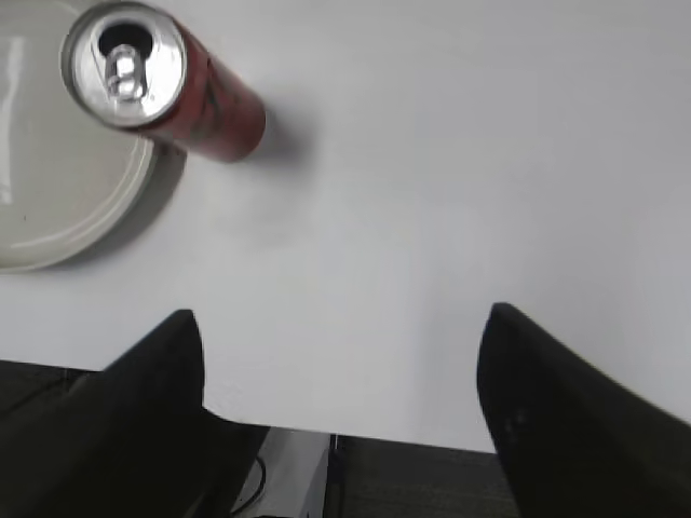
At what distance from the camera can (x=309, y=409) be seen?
1.198ft

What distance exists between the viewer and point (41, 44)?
36.1 cm

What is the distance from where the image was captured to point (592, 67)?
34.4 centimetres

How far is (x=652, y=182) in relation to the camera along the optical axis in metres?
0.344

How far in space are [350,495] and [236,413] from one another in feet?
2.828

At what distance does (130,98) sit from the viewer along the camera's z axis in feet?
0.726

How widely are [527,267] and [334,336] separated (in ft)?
0.450

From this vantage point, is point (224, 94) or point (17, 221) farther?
point (17, 221)

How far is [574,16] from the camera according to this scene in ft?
1.127

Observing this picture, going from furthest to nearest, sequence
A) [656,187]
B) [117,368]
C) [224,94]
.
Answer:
1. [656,187]
2. [224,94]
3. [117,368]

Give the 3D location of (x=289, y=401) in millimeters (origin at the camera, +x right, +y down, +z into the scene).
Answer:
(-40, 112, 366)

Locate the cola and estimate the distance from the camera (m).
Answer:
(174, 91), 0.222 m

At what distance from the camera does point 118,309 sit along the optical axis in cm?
37.2

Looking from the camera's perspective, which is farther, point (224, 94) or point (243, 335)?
point (243, 335)

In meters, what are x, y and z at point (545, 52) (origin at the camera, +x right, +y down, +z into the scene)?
(0.128, -0.121, 0.345)

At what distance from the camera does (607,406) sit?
8.0 cm

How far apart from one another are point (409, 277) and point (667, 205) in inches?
6.75

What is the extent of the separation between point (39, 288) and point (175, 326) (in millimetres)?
324
